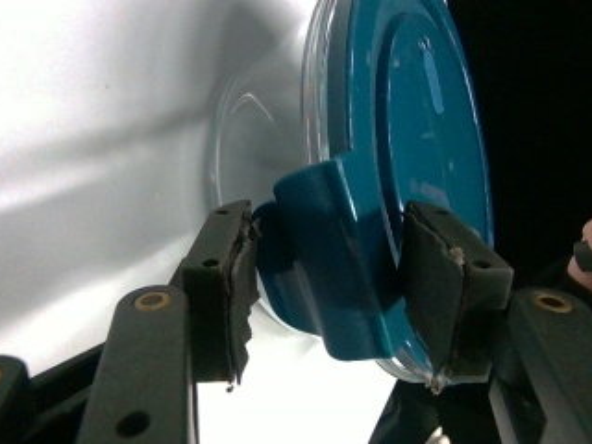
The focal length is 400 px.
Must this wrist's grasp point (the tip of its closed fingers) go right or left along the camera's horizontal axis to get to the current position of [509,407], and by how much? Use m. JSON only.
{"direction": "right", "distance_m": 0.026}

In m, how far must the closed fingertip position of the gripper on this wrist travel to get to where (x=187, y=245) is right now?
0.05

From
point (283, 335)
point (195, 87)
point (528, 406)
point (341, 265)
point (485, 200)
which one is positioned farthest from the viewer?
point (485, 200)

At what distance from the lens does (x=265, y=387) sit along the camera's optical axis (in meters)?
0.16

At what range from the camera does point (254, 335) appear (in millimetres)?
155

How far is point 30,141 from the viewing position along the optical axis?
9.9 centimetres

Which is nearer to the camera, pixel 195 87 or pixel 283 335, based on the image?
pixel 195 87

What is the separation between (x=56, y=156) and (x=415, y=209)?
0.09 m

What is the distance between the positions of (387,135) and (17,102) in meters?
0.09

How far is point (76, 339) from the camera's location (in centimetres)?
10.3

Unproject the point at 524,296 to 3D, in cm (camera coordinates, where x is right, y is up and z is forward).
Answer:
(3.8, -1.3, 6.7)

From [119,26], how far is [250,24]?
0.07 meters

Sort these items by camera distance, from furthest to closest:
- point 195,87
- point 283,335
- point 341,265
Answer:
point 283,335
point 195,87
point 341,265

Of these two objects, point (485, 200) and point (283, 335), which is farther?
point (485, 200)

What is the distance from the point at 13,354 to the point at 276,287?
6.5 centimetres

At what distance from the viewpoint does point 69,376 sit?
6.3 cm

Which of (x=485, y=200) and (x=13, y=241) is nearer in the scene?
(x=13, y=241)

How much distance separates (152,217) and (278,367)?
0.08 metres

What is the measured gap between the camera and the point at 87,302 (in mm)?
107

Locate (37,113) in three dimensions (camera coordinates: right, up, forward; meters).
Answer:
(-0.066, 0.028, 0.101)

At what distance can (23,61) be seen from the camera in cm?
9.9

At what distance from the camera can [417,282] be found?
0.09 meters

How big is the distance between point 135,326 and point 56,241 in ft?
0.18

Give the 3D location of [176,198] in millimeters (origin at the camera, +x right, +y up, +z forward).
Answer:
(-40, 8, 132)

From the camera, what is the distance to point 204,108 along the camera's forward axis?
5.75 inches

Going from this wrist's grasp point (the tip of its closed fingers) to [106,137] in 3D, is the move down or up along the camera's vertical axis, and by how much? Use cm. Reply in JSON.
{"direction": "up", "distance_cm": 3.2}

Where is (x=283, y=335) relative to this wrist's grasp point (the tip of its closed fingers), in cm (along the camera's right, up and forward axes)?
(-1.3, -4.0, 5.6)
